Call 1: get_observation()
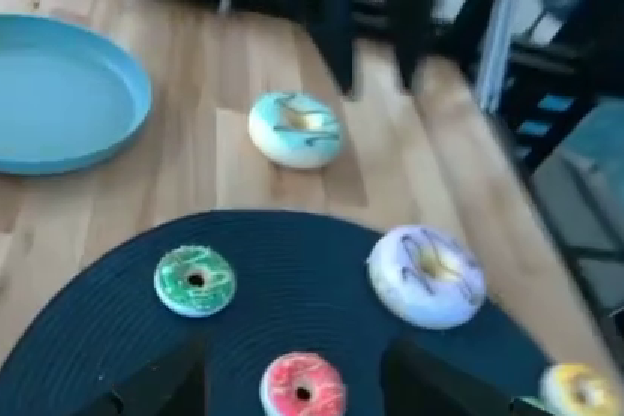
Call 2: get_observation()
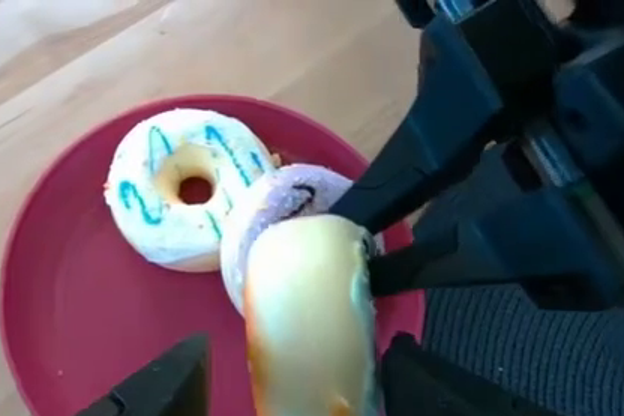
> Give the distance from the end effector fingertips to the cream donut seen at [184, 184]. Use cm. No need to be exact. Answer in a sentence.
Distance from the claw tips to the cream donut seen at [184, 184] is estimated at 16 cm.
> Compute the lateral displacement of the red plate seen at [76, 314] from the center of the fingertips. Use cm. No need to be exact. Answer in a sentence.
The sideways correction needed to align the end effector with the red plate seen at [76, 314] is 10 cm to the left.
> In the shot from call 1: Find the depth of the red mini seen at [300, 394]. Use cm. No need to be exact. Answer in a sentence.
From where the picture was taken, the red mini seen at [300, 394] is about 28 cm away.
